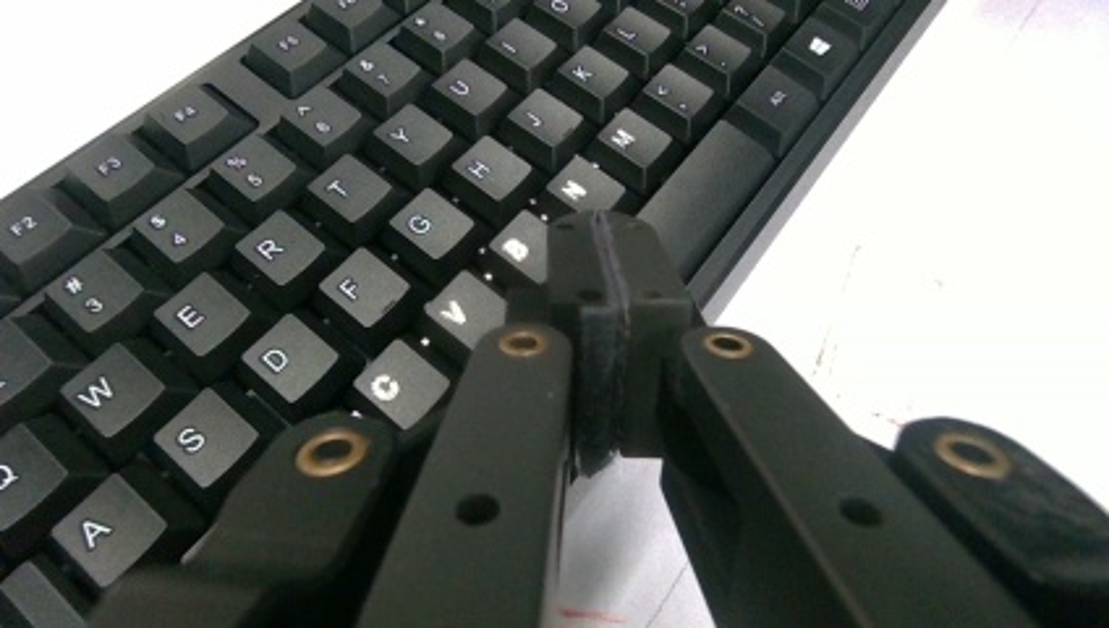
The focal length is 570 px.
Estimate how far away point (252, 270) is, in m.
0.112
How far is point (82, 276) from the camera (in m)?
0.108
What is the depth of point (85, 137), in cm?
14.5
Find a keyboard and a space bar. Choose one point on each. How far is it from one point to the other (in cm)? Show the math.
Keyboard: at (268, 255), depth ≈ 11.2 cm
Space bar: at (691, 213), depth ≈ 12.4 cm
Offset across the image ≈ 8.8 cm
Depth offset = 12.4 − 11.2 = 1.2 cm
Total distance = √(offset across the image² + depth offset²) = √(8.8² + 1.2²) = 8.9 cm
